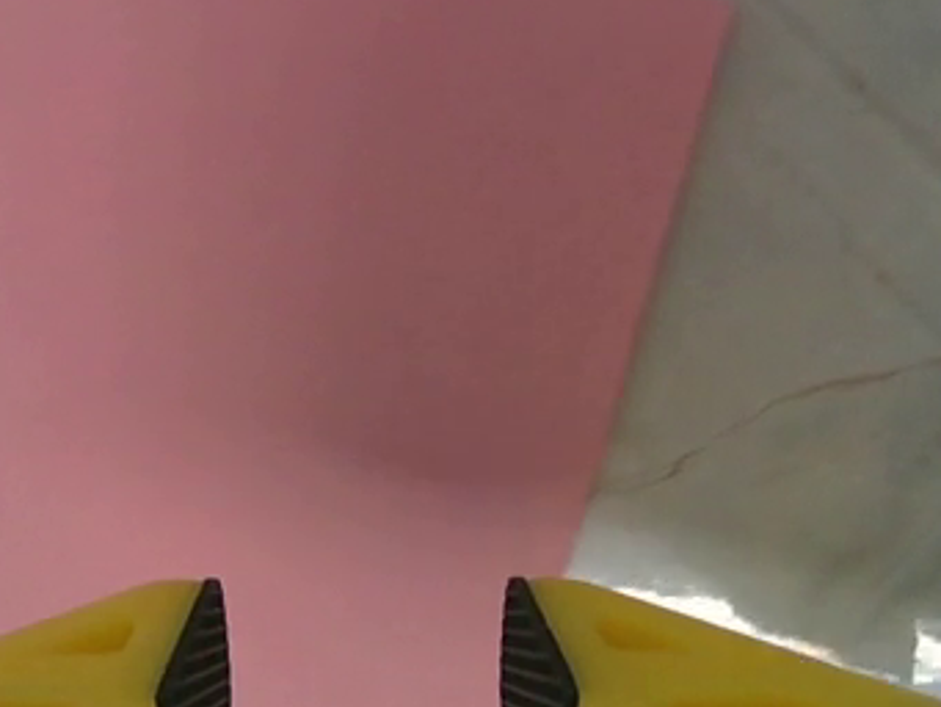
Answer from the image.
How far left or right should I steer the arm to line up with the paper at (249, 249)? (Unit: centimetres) left by 1.2 centimetres
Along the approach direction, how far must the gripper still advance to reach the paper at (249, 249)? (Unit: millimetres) about 34 millimetres
